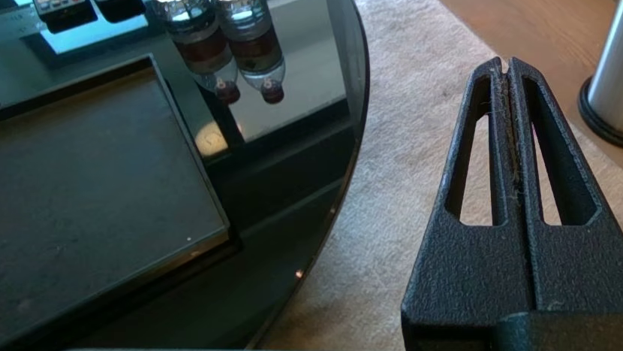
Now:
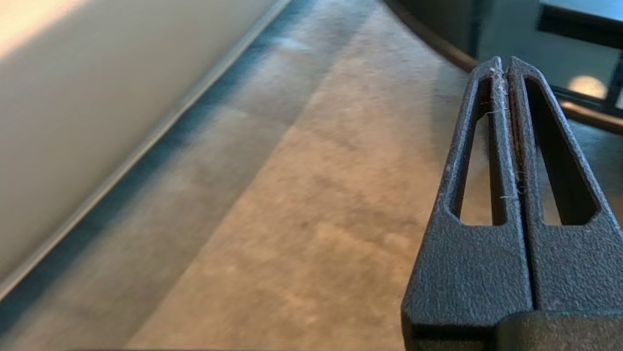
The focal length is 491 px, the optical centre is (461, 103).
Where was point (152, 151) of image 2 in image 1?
out of view
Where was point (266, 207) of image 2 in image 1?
out of view
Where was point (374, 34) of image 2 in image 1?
hidden
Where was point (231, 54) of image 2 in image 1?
out of view
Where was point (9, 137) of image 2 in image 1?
out of view
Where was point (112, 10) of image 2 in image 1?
out of view
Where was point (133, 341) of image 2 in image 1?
out of view
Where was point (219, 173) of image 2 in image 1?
out of view
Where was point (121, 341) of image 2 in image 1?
out of view
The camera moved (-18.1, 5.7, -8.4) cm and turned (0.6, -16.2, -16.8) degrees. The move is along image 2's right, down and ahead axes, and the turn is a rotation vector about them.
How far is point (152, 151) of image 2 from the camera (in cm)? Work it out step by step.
Same point in image 1: out of view, so can't triangulate
Estimated depth ≈ 96.0 cm
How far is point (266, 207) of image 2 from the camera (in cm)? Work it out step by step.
Same point in image 1: out of view, so can't triangulate
Estimated depth ≈ 88.5 cm
